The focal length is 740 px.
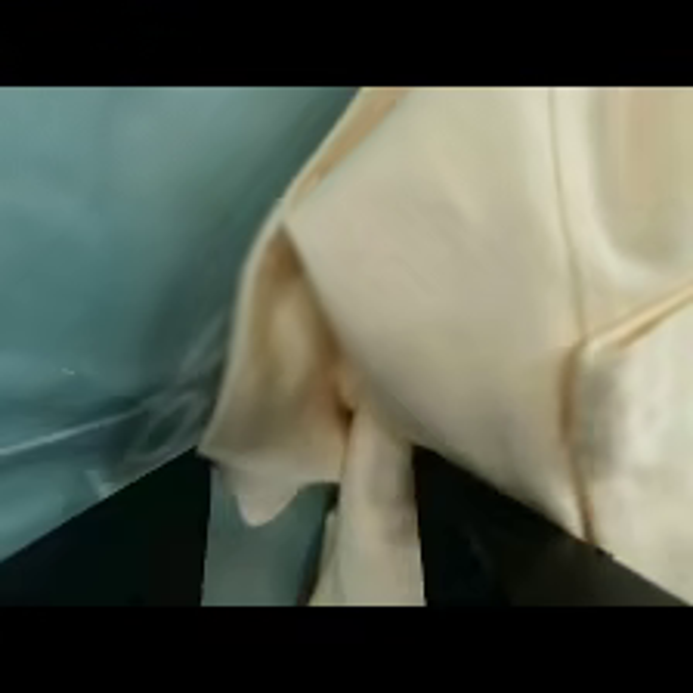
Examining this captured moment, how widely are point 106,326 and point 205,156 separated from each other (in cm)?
3.9

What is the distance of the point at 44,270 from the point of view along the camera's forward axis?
136 mm

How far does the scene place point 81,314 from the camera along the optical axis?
0.469 ft

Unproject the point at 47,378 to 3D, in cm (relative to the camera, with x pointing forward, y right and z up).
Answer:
(14.3, -5.3, -0.4)

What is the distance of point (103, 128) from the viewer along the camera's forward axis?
0.13 metres

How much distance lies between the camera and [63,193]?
0.438 feet

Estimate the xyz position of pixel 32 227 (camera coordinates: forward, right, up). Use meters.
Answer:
(0.132, -0.052, 0.023)

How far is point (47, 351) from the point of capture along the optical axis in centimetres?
14.1

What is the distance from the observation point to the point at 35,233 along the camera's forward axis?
5.23 inches

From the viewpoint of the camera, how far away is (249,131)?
0.495 feet

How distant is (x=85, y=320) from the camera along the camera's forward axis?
0.14 meters

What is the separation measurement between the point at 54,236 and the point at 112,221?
0.037ft

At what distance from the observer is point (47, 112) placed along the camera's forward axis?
0.13 m

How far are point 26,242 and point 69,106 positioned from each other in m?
0.03

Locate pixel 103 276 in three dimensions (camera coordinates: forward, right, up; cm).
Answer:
(14.3, -4.2, 1.6)
